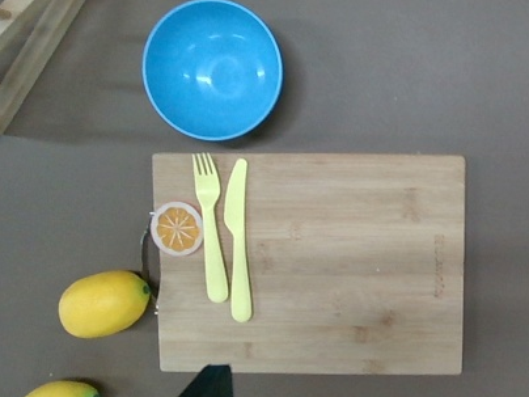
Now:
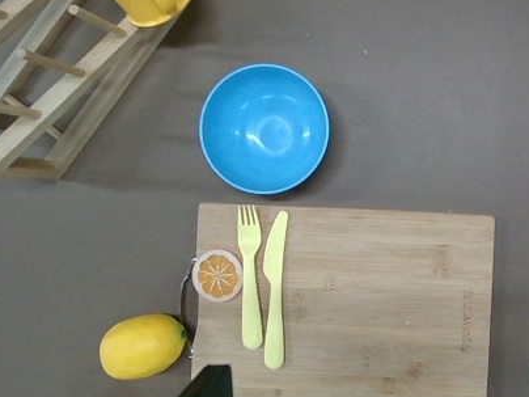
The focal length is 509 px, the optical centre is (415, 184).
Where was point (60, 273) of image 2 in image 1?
[13, 233]
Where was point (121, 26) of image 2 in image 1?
out of view
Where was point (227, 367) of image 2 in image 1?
on the gripper
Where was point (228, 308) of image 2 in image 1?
[190, 262]
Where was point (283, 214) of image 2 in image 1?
[242, 162]
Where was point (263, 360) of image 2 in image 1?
[231, 314]
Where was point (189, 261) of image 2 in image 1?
[146, 215]
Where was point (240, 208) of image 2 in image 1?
[195, 158]
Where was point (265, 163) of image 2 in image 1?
[218, 107]
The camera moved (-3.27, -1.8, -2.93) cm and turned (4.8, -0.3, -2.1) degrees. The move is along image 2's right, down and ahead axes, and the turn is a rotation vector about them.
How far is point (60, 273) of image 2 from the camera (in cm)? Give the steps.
In image 1: (13, 233)
Lens distortion: small
Without the rotation = (13, 233) rotated by (-4.8, 0.3, 2.1) degrees = (11, 261)
Shift in x = 11 - 60 = -49 px
Pixels from centre = 11 - 415 = -404 px
Depth = (focal length * move right - pixels from centre * move ahead) / shift = (509 * (-3.27) - (-404) * (-2.93)) / (-49) = (-1664.43 - 1183.72) / (-49) = -2848.15 / (-49) = 58.1 cm
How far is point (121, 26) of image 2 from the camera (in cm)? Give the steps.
In image 1: out of view, so can't triangulate
Estimated depth ~ 52.8 cm
